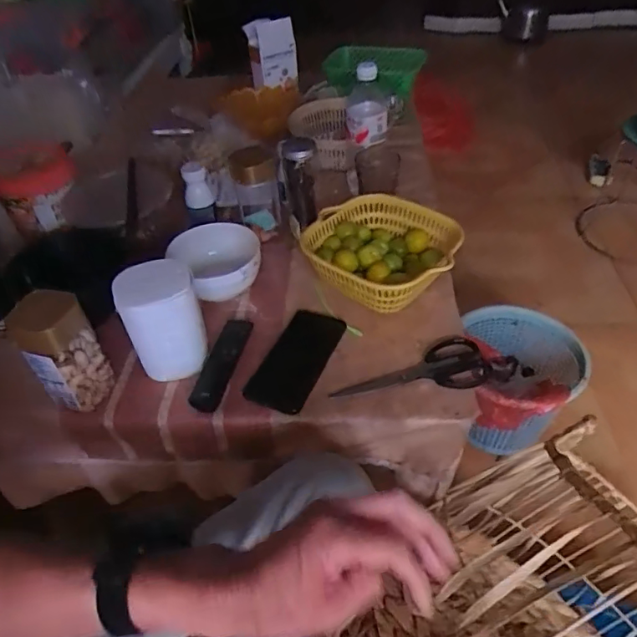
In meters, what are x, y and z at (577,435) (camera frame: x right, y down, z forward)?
(0.259, 0.117, 0.512)

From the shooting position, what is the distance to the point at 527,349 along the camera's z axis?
1.011m

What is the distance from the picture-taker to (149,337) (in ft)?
1.945

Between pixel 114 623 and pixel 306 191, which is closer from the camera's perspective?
pixel 114 623

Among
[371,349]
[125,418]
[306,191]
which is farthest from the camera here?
[306,191]

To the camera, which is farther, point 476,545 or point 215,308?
point 215,308

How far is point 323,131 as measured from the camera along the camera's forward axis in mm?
1083

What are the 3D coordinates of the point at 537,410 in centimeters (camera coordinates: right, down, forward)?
(36.0, 15.1, 84.4)

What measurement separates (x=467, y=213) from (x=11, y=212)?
1.275m

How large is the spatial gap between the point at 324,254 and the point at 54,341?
0.370 m

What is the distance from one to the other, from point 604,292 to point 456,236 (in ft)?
2.874

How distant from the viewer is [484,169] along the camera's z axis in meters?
1.809

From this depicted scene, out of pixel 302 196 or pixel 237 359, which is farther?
pixel 302 196

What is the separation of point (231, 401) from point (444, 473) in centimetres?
27.7

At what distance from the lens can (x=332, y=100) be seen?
3.426ft

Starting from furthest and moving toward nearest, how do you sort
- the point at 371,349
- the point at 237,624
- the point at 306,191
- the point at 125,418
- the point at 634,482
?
the point at 634,482, the point at 306,191, the point at 371,349, the point at 125,418, the point at 237,624

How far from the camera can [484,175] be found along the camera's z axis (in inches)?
70.16

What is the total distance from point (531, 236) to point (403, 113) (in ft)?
2.074

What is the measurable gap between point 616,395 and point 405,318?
621 millimetres

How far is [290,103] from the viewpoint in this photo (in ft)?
4.031

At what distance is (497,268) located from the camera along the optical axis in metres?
1.470

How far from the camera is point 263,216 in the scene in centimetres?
86.8

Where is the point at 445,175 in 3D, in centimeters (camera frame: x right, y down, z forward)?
(44.3, -49.6, 178.1)
